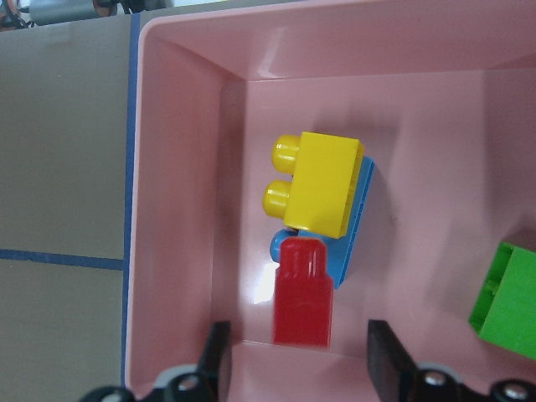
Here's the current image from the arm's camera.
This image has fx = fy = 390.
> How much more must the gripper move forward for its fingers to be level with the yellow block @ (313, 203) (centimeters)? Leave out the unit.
9.3
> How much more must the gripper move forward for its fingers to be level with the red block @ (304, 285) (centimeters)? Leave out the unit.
5.3
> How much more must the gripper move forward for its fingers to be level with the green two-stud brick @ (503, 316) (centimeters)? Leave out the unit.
8.3
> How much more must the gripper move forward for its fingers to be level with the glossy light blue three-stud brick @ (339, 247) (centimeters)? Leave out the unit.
11.4
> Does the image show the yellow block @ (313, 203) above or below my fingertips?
above
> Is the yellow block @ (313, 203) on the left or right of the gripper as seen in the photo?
right
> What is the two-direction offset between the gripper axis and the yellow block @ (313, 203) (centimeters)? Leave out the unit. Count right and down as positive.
[1.6, -4.6]
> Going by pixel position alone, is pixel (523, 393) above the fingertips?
no
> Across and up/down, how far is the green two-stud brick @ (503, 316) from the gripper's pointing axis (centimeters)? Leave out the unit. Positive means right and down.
[13.6, 2.4]
